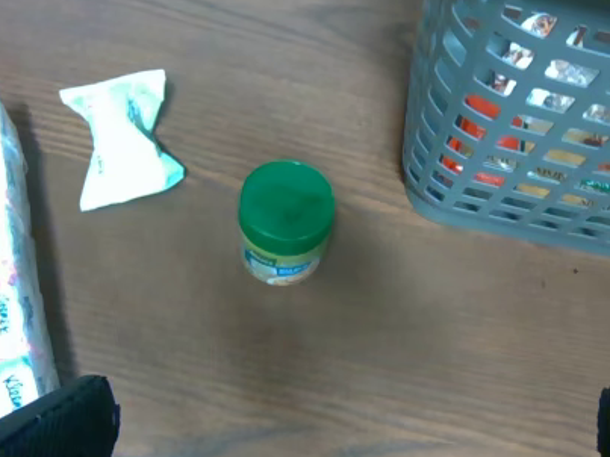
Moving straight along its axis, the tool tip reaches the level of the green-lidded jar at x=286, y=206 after 0.238 meters.
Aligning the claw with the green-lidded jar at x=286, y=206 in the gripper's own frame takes 0.049 meters left and 0.060 meters down.
